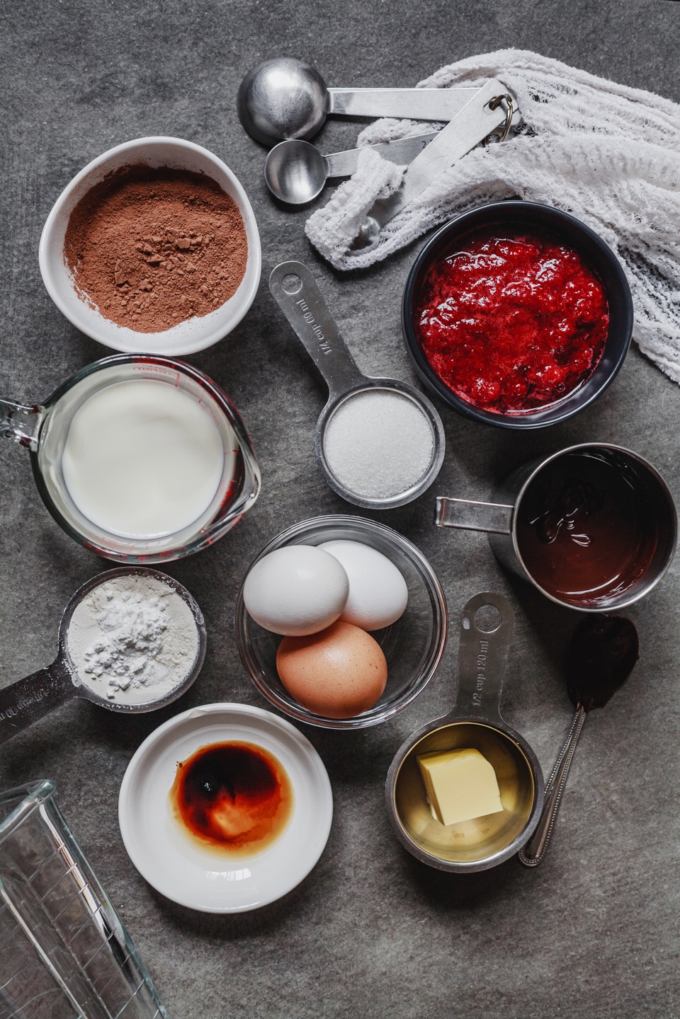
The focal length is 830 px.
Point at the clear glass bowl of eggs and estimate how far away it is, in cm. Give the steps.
Position in the image: (341, 623)
Edges: (315, 516), (366, 727)
Size in the image = √((366 - 315)² + (727 - 516)²) = 217 px
Real size ≈ 10.8 cm
Distance from the camera = focal length × real size / size in the image = 830 × 10.8 / 217 = 41.3 cm
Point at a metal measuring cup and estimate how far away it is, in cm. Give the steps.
Position in the image: (479, 737)
Edges: (455, 871), (494, 594)
Size in the image = √((494 - 455)² + (871 - 594)²) = 280 px
Real size ≈ 14.6 cm
Distance from the camera = focal length × real size / size in the image = 830 × 14.6 / 280 = 43.3 cm
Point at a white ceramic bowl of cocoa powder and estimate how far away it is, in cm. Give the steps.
Position in the image: (156, 256)
Edges: (40, 264), (258, 238)
Size in the image = √((258 - 40)² + (264 - 238)²) = 220 px
Real size ≈ 11.1 cm
Distance from the camera = focal length × real size / size in the image = 830 × 11.1 / 220 = 41.9 cm
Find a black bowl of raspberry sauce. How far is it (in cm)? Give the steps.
Position in the image: (518, 315)
Edges: (410, 272), (624, 358)
Size in the image = √((624 - 410)² + (358 - 272)²) = 231 px
Real size ≈ 11.8 cm
Distance from the camera = focal length × real size / size in the image = 830 × 11.8 / 231 = 42.4 cm
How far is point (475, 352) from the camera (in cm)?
42.2
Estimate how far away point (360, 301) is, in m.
0.45
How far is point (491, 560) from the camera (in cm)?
45.8
